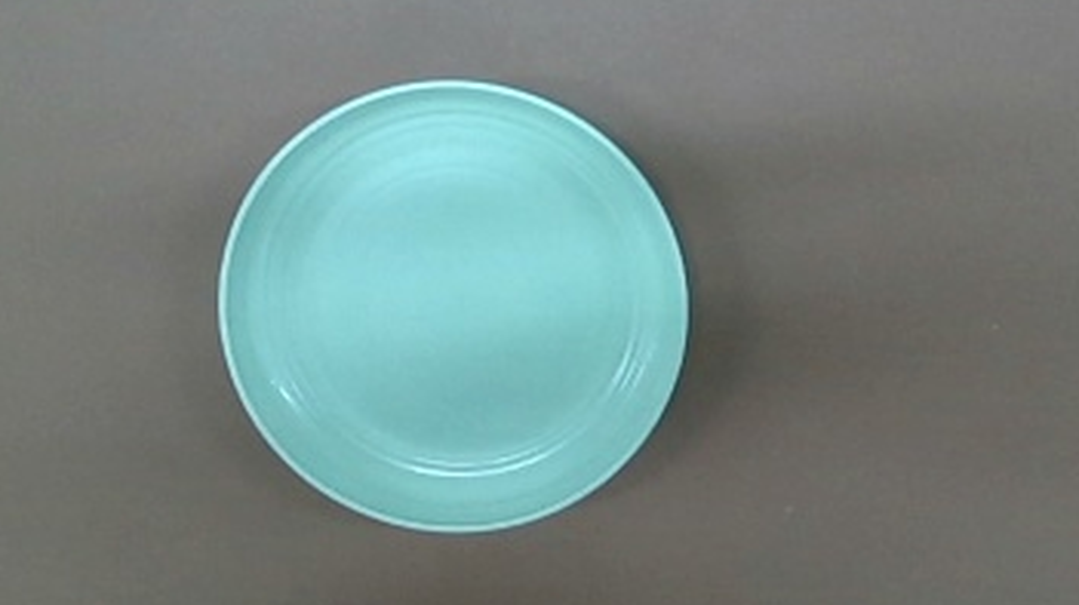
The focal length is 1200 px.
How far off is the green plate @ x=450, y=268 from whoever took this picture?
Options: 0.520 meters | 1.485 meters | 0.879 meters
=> 0.520 meters
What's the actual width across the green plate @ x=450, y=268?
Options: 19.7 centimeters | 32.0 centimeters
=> 19.7 centimeters
